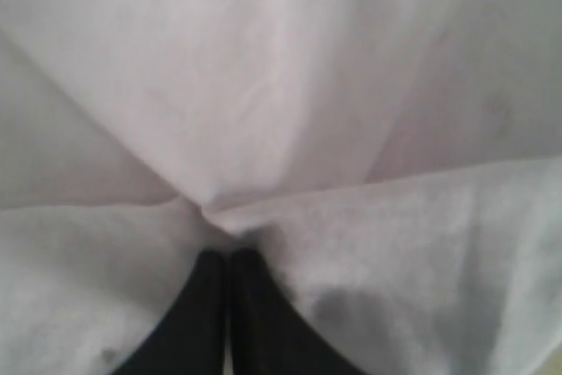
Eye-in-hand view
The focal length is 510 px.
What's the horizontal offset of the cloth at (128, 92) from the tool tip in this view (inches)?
0.9 in to the left
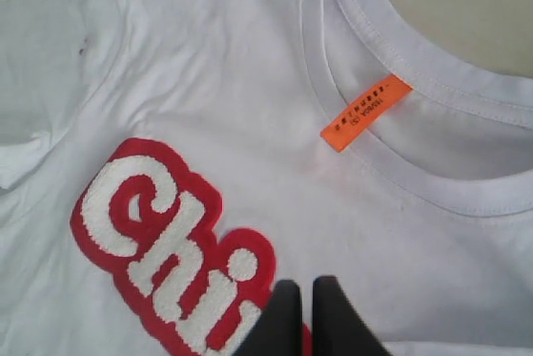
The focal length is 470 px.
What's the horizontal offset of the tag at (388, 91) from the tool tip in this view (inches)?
1.7 in to the right
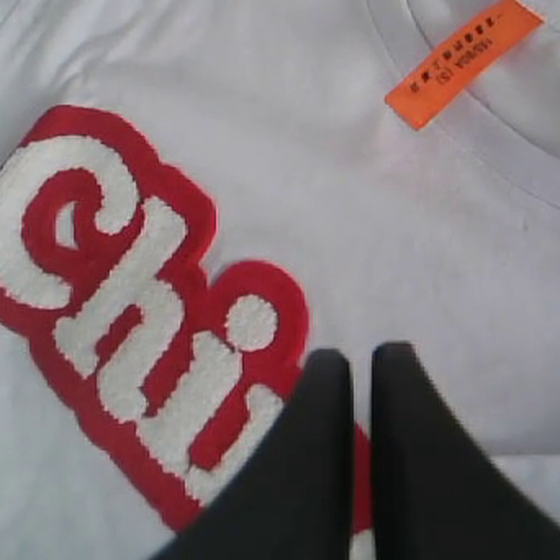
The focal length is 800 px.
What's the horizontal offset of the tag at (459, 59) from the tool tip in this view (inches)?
1.2 in to the right
